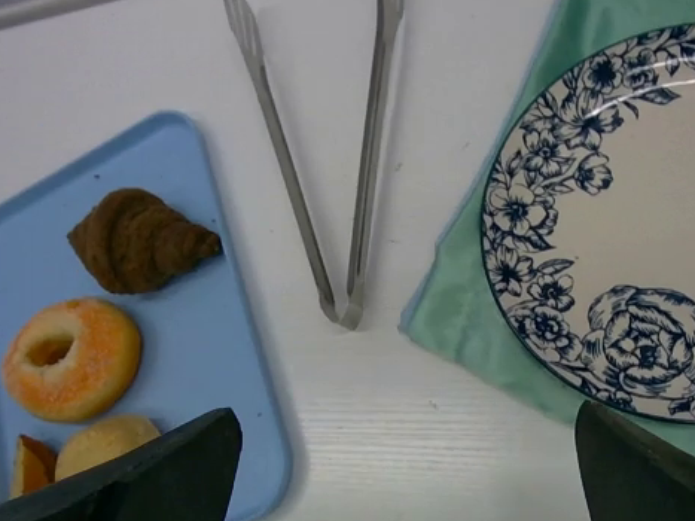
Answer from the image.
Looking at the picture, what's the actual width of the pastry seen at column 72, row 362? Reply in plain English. Just about 86 millimetres.
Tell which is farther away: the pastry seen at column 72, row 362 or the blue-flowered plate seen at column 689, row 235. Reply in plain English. The pastry, it's more distant.
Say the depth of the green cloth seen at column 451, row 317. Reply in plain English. I'd estimate 328 millimetres.
